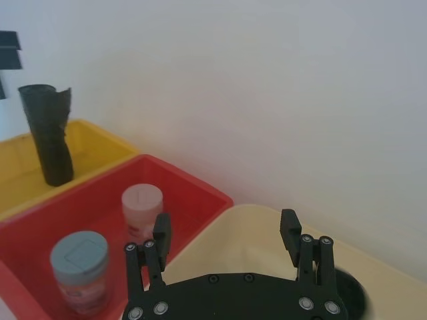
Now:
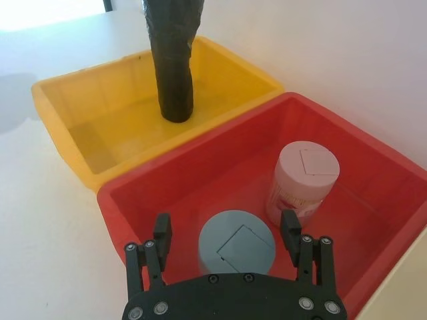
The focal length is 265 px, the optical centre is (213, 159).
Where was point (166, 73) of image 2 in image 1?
[45, 148]
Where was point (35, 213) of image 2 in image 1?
out of view
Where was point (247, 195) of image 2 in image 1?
[115, 232]
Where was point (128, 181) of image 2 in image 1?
[2, 227]
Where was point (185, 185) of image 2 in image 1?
[59, 230]
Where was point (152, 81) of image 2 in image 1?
[37, 156]
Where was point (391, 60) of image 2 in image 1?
[201, 129]
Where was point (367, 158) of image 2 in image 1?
[193, 191]
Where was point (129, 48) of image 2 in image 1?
[18, 130]
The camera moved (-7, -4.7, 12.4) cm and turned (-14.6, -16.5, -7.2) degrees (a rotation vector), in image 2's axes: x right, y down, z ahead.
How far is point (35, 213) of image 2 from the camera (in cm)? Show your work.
Match in image 1: out of view, so can't triangulate
Estimated depth: about 26.7 cm
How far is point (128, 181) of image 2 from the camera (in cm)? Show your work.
Match in image 1: (2, 227)
Lens distortion: small
Without the rotation = (2, 227) rotated by (14.6, 16.5, 7.2) degrees = (107, 135)
Shift in y = 135 - 181 = -46 px
Pixels from centre = 135 - 159 = -24 px
Depth = (focal length * move down - pixels from centre * move ahead) / shift = (265 * (-4.7) - (-24) * 12.4) / (-46) = (-1245.5 - (-297.6)) / (-46) = -947.9 / (-46) = 20.6 cm
